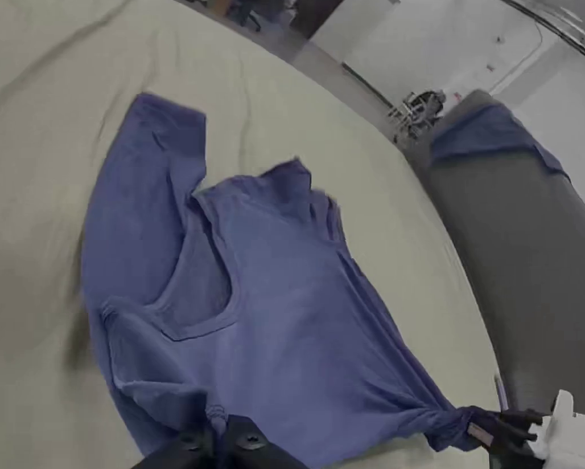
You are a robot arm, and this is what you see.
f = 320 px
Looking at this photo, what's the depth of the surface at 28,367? 6.0 inches
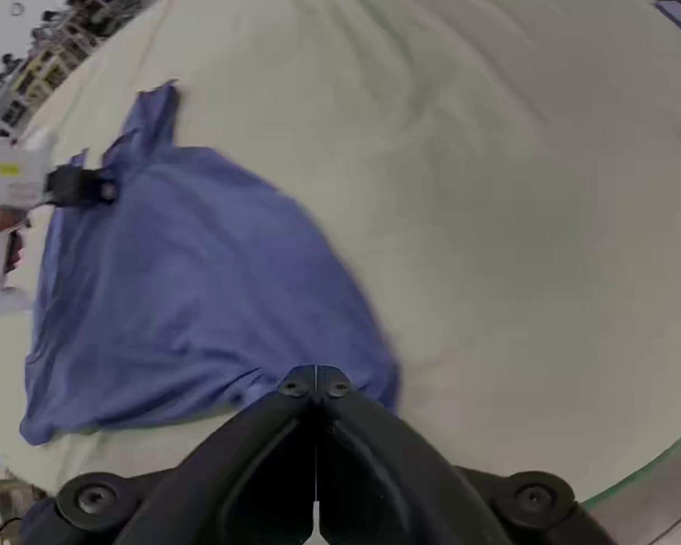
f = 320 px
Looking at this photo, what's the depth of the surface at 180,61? 16.5 inches
